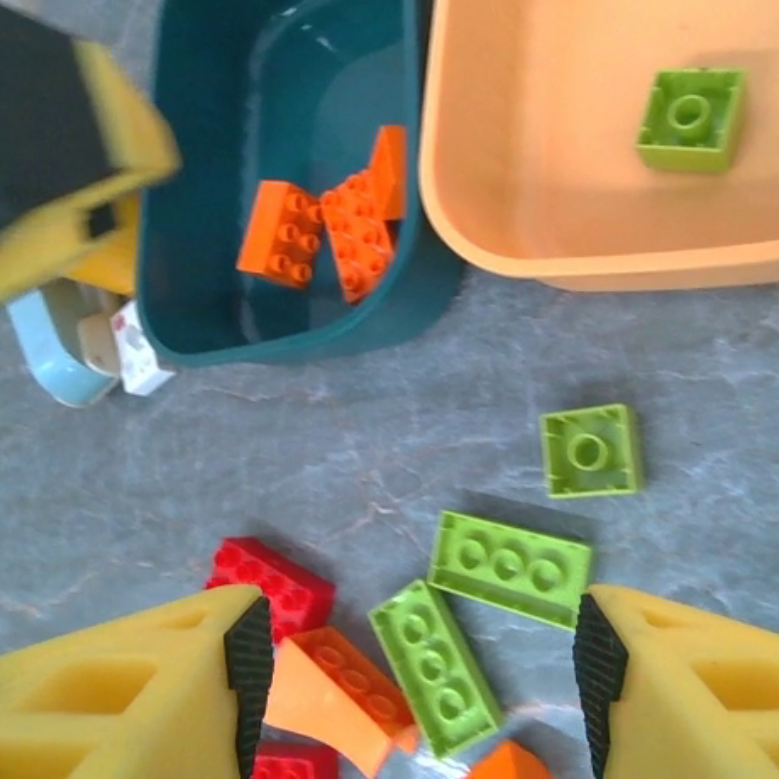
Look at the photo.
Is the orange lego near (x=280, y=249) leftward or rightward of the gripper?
To bring the tool in line with the orange lego near (x=280, y=249), nudge it left.
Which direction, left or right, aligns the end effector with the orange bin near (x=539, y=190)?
For alignment with the orange bin, the direction of travel is right.
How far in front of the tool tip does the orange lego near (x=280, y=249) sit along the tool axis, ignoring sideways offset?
The forward offset of the orange lego near (x=280, y=249) from the gripper's fingertips along the tool axis is 25.9 cm.
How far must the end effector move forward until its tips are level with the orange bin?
Looking down the gripper's axis, the fingertips are behind the orange bin by 22.7 cm.
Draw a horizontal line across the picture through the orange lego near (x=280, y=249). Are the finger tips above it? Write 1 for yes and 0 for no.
0.
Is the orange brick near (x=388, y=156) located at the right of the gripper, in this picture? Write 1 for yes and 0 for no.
0
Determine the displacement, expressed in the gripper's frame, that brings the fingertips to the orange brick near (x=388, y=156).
Measured from the fingertips in gripper coordinates, the orange brick near (x=388, y=156) lies 1.5 cm to the left, 2.6 cm up and 25.0 cm forward.
